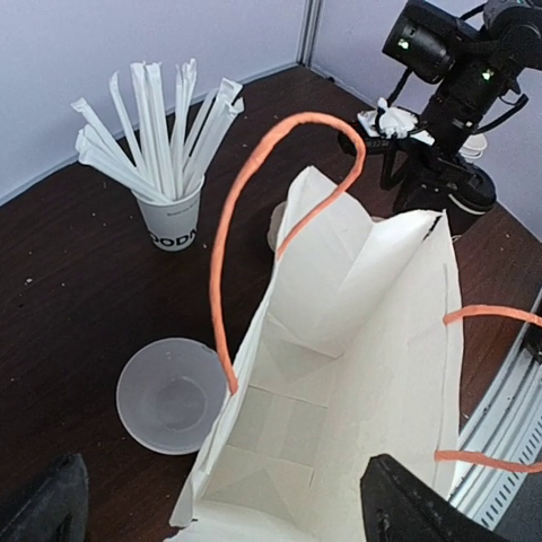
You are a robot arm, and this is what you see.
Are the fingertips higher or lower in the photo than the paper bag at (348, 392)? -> The fingertips are lower in the photo.
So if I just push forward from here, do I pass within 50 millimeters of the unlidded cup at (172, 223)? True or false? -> False
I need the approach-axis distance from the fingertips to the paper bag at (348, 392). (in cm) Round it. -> 20 centimeters along the approach axis.
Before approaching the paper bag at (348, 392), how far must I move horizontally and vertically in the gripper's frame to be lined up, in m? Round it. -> Shift 0.12 meters right and 0.15 meters down.
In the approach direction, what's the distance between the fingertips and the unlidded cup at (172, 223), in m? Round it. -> Estimated 0.38 meters.
